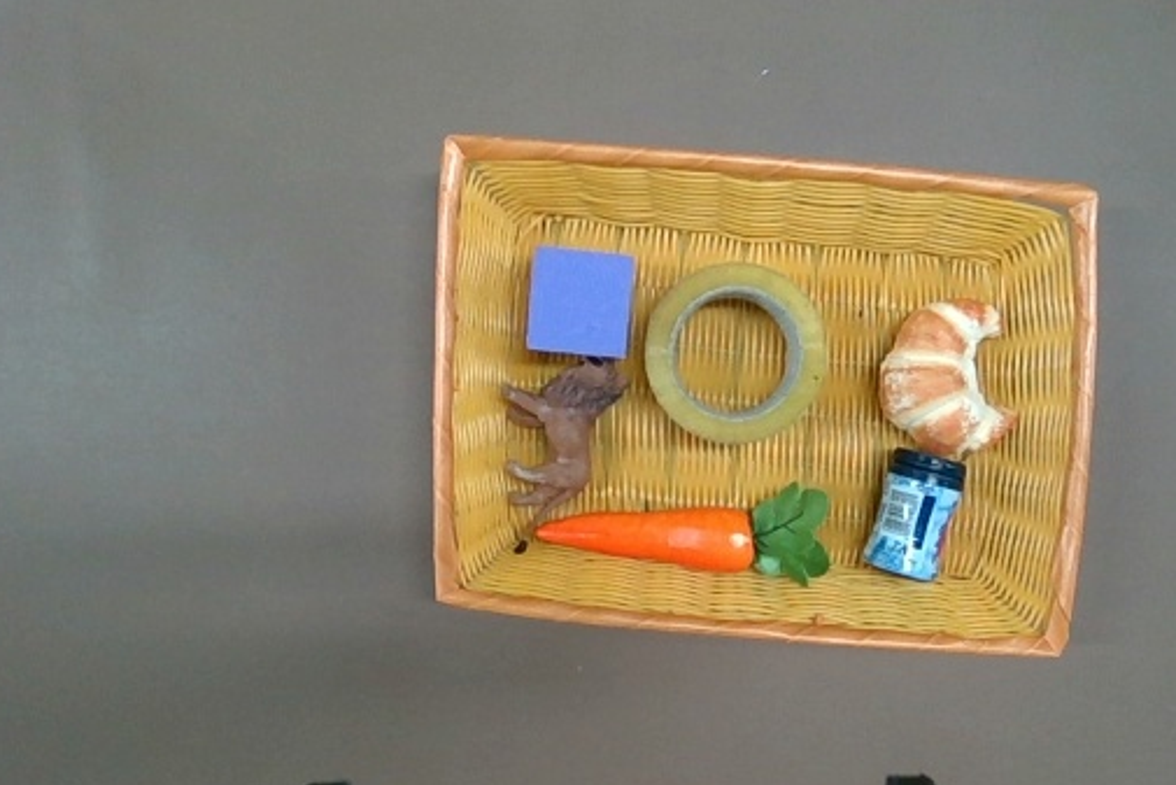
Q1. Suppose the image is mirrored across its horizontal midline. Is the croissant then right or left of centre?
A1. right

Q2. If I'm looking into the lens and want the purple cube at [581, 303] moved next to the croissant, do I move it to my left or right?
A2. left

